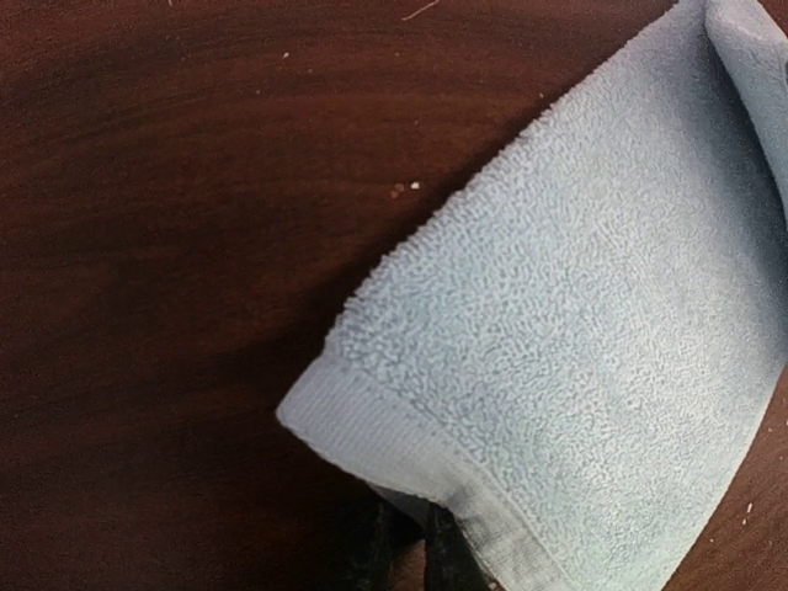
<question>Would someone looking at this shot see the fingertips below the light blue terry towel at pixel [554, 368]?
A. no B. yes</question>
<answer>B</answer>
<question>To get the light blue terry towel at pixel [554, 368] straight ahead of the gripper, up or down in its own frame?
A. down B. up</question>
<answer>B</answer>
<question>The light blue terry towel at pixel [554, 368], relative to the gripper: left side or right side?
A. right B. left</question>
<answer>A</answer>
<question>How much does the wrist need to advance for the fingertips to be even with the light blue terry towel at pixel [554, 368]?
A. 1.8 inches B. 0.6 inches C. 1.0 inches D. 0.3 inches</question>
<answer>C</answer>
